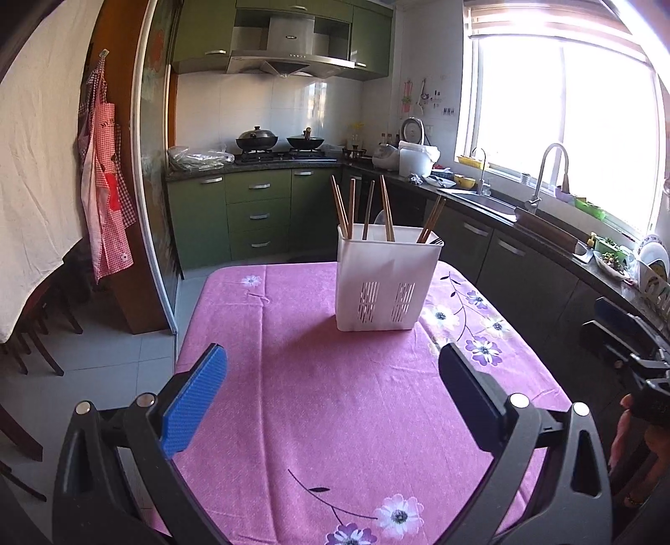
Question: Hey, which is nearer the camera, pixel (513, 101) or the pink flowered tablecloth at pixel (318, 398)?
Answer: pink flowered tablecloth at pixel (318, 398)

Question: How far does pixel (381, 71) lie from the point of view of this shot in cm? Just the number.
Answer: 166.7

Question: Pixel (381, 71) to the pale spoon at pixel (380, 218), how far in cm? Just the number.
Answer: 212.8

